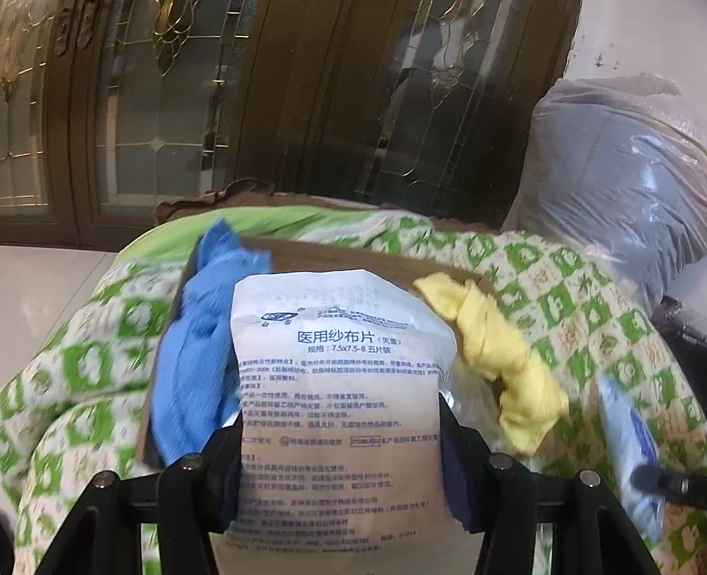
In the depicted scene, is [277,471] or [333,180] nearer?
[277,471]

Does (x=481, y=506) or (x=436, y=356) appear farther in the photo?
(x=436, y=356)

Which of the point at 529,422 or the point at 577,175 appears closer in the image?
the point at 529,422

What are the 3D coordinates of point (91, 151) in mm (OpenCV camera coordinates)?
(-889, -495, 756)

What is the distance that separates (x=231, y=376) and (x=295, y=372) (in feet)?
0.364

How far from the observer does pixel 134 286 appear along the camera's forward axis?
22.4 cm

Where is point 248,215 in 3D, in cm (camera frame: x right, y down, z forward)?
(-10.4, -7.2, 30.4)

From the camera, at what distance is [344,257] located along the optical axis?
0.305 meters

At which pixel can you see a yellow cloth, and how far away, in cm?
(501, 364), 24.2 cm

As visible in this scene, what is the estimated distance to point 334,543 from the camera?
0.232 feet

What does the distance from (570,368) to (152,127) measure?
115.7 centimetres

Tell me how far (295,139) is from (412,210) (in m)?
0.459

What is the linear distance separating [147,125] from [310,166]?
0.560 m

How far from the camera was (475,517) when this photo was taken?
59mm

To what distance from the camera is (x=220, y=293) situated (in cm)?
19.7

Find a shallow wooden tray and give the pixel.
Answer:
(350, 255)

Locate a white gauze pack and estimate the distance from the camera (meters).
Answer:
(345, 411), 0.090 meters

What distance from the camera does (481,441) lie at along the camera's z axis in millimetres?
83

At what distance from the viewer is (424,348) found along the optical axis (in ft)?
0.383

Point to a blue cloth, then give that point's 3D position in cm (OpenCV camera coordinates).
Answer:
(199,349), at (-9.0, 3.5, 17.0)

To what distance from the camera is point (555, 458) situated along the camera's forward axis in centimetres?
22.7
